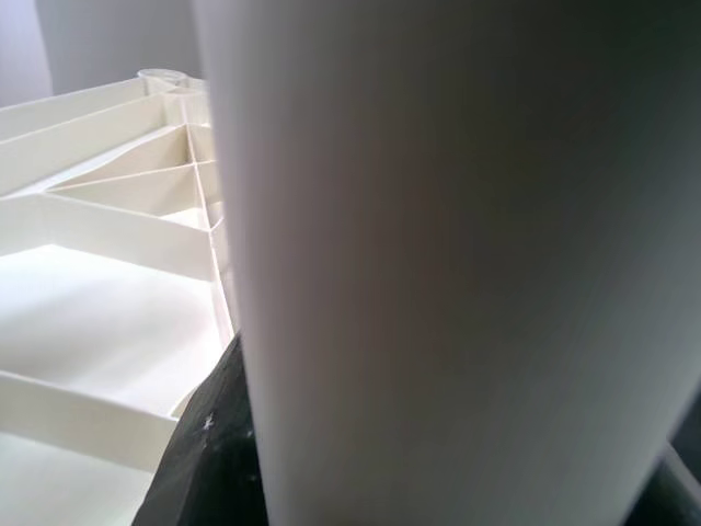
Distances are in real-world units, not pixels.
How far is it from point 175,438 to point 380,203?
43mm

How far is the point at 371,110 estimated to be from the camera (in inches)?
1.82

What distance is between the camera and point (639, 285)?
0.164 feet

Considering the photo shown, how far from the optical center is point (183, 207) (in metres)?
0.335

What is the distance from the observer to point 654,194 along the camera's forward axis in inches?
1.83

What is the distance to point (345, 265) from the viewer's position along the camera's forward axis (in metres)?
0.052

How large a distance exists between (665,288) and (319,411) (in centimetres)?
4.5

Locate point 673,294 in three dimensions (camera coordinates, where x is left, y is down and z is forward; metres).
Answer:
(-0.037, 0.004, 0.051)

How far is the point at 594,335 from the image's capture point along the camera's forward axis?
0.052 metres

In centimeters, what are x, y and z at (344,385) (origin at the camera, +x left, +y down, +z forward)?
(0.1, 1.6, 5.7)

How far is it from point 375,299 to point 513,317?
0.053ft

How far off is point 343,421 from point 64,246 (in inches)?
10.81

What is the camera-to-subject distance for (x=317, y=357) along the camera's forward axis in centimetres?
5.7

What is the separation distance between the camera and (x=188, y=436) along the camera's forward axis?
0.196 feet

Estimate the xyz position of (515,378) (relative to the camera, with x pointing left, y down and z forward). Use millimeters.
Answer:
(-20, 15, 54)

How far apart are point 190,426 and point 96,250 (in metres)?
0.253

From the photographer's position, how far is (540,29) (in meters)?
0.042
